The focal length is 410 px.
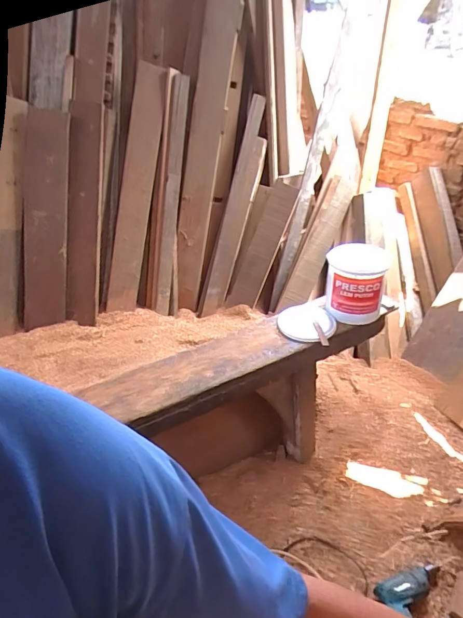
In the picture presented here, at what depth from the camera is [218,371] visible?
3.587ft

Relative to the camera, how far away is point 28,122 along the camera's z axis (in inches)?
49.23

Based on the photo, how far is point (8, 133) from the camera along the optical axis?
4.015 feet

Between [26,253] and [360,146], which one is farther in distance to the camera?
[360,146]

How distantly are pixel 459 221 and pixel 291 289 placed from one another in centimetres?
77.5

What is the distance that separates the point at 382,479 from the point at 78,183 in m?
1.44

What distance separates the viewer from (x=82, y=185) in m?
1.36

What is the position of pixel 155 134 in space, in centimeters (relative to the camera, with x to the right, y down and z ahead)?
(-27.2, -62.7, 148.3)

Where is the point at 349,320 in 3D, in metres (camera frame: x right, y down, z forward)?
(0.358, 0.036, 1.254)

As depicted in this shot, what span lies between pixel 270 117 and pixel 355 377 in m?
1.19

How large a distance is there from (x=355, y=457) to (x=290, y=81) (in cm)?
166.2

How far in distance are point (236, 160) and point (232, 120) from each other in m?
0.15

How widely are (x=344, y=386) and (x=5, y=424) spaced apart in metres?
1.60

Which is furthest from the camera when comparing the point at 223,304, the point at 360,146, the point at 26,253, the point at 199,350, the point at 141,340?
the point at 360,146

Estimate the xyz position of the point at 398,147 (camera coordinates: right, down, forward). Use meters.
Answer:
(0.756, -0.730, 1.868)

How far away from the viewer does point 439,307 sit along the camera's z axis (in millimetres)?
1759

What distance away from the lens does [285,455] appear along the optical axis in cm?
150.7

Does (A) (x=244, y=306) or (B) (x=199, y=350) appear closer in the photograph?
(B) (x=199, y=350)

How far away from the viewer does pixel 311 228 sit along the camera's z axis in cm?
175.4

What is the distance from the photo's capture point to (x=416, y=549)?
4.130 feet

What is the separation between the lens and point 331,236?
1.77 metres

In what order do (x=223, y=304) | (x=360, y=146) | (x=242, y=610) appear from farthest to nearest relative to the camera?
(x=360, y=146) → (x=223, y=304) → (x=242, y=610)

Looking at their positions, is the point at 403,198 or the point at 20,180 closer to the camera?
the point at 20,180
